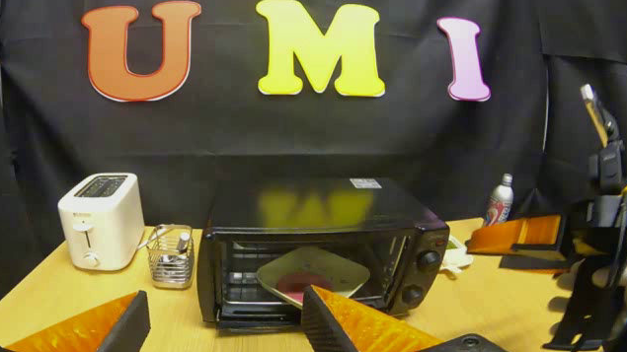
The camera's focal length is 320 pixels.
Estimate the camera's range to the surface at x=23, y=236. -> 59.2 cm
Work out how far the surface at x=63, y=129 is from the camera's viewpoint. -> 61.5 cm
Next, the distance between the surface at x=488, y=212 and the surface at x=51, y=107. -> 116.0 cm
